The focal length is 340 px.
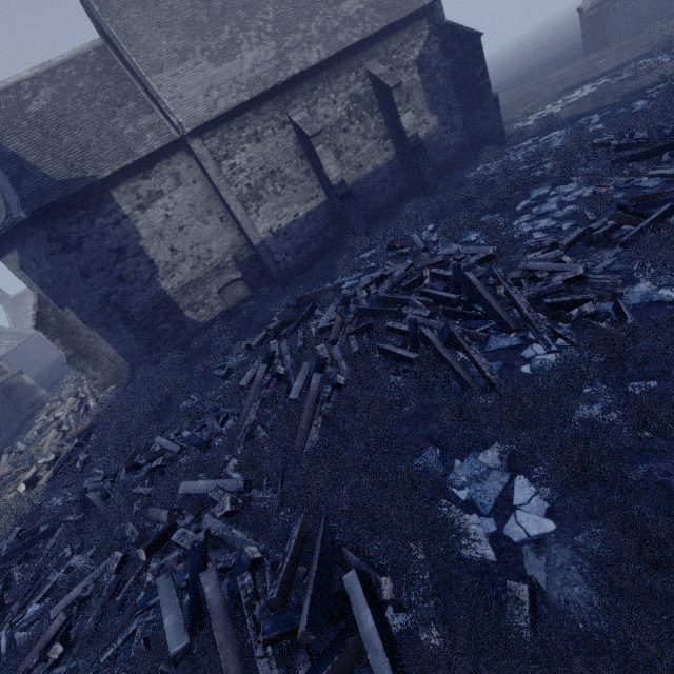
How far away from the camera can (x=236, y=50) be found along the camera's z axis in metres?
13.5

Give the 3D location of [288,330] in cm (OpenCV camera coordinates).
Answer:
(-151, -21, 1036)

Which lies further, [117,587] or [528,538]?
[117,587]

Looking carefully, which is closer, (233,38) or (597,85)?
(233,38)

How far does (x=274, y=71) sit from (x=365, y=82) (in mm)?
4187

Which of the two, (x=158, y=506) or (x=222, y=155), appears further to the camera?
(x=222, y=155)

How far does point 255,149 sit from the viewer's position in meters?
13.8

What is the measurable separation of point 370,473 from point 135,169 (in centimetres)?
1415

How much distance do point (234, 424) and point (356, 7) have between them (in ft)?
58.4

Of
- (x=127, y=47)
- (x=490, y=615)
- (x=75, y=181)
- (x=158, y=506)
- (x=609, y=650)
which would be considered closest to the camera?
(x=609, y=650)

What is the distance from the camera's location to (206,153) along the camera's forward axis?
515 inches

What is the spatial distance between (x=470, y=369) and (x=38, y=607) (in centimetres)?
914

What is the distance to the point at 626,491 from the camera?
3.29 metres

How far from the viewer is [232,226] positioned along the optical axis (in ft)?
48.6

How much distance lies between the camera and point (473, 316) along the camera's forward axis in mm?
6789

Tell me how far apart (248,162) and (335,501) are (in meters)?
13.6

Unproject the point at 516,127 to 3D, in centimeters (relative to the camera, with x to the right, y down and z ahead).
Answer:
(1003, -1168, 1883)

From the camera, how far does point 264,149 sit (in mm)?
13914

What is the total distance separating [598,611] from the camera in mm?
2746

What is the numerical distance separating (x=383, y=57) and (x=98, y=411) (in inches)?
760

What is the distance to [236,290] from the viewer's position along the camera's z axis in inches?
629

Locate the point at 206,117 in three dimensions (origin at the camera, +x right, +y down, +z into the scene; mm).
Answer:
(-4824, -8145, 12500)

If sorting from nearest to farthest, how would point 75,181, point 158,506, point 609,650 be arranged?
point 609,650
point 158,506
point 75,181
